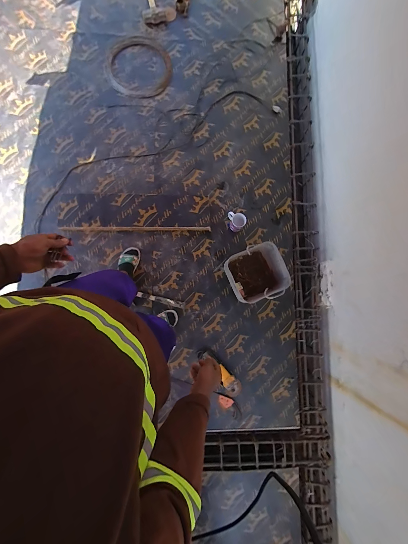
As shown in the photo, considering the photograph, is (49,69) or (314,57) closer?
(49,69)

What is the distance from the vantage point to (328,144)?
4.971 feet

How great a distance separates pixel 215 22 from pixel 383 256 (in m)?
1.907

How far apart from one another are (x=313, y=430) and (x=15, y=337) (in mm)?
1647

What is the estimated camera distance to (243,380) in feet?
4.270

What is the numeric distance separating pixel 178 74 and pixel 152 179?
0.766 meters

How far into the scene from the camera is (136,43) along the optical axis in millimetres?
1507

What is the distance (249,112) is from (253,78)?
0.822 feet

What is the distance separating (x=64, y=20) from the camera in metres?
1.471

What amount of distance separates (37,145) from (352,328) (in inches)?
83.86

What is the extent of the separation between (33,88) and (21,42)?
324mm

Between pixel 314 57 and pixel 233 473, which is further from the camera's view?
pixel 314 57

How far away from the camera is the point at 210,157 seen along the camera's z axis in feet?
4.693

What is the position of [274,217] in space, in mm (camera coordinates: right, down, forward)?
(445, -341, 1414)

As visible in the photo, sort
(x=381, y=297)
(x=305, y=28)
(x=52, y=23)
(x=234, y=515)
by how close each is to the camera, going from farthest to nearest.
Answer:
(x=305, y=28)
(x=52, y=23)
(x=234, y=515)
(x=381, y=297)

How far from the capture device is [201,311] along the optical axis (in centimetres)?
132.7

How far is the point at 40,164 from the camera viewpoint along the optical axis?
1.378m

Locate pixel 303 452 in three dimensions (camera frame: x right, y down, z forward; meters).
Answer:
(0.590, 1.071, 1.337)

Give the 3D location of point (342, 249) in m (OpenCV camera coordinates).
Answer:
(0.835, -0.138, 1.358)

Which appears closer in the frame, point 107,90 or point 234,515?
point 234,515

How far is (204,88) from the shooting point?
4.888 ft

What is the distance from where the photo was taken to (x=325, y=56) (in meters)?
1.594

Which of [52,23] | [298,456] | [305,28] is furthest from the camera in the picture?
[305,28]
